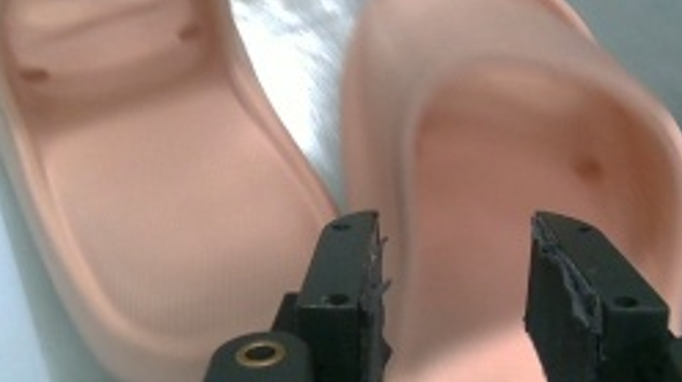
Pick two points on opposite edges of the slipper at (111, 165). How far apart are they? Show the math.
True span: about 8.9 cm
Edges: (23, 208), (263, 92)
Span in the image = sqrt((263 - 23)^2 + (208 - 92)^2) = 267 px
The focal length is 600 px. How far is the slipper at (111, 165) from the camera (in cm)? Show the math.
Distance = focal length * true span / span in the image = 600 * 8.9 / 267 = 20.0 cm
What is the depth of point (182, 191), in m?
0.190
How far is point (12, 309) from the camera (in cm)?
19.8
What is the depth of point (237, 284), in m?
0.169
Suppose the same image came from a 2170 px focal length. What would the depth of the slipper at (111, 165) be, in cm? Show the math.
Distance = focal length * true span / span in the image = 2170 * 8.9 / 267 = 72.3 cm
